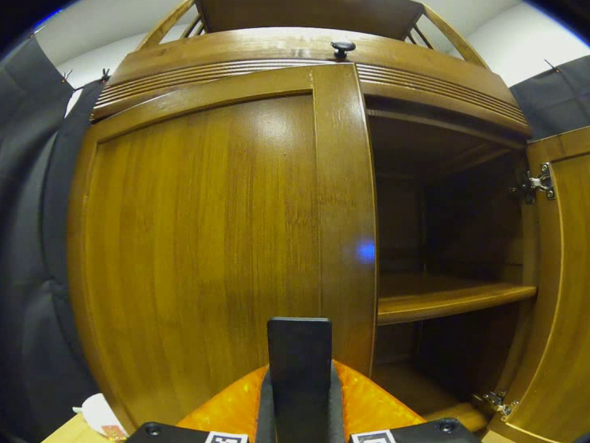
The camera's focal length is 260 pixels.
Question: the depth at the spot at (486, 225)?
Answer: 336 mm, roughly.

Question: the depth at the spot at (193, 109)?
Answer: 183 mm, roughly.

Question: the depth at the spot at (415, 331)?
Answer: 533 mm, roughly.

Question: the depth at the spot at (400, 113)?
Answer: 230 mm, roughly.

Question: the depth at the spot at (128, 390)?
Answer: 171 mm, roughly.

